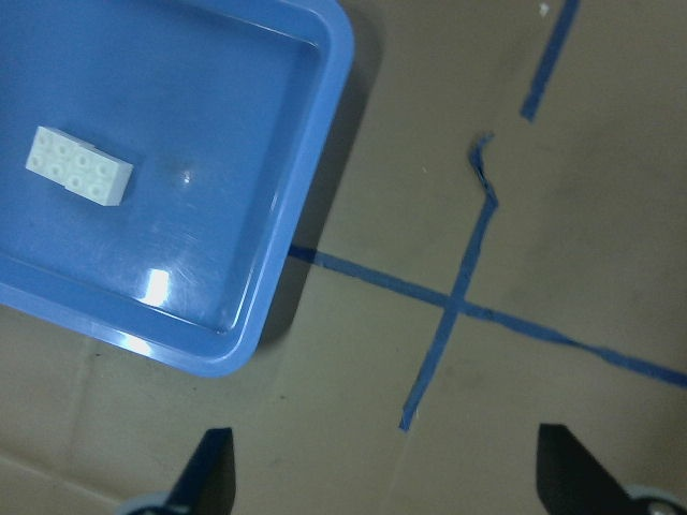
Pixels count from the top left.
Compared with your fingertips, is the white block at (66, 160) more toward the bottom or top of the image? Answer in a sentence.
The white block at (66, 160) is nearer the top of the image than the fingertips.
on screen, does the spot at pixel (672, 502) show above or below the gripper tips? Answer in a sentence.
In the frame, the spot at pixel (672, 502) is below the gripper tips.
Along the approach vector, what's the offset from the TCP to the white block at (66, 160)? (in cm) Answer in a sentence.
In the pointing direction, the distance still to close between the jaws and the white block at (66, 160) is 19.8cm.
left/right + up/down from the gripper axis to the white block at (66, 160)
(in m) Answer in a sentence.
To line the gripper up with the white block at (66, 160) in its own frame, it should move 0.207m to the left and 0.104m up.
